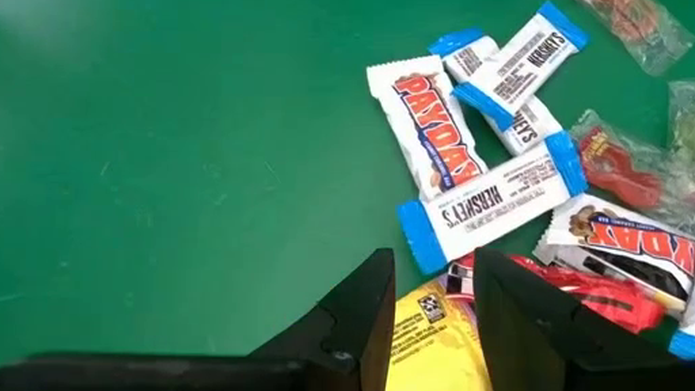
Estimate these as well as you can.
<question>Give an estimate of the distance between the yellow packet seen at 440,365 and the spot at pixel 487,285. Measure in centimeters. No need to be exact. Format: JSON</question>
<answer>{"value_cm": 12}</answer>
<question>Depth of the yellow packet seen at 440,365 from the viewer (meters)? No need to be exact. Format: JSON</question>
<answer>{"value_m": 0.19}</answer>
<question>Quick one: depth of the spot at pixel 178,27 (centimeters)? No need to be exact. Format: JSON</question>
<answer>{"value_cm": 27}</answer>
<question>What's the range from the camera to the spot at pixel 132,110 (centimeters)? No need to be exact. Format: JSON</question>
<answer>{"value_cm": 26}</answer>
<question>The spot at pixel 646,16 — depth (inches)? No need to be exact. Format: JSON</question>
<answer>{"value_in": 10}</answer>
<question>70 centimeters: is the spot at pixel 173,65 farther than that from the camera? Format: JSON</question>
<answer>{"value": false}</answer>
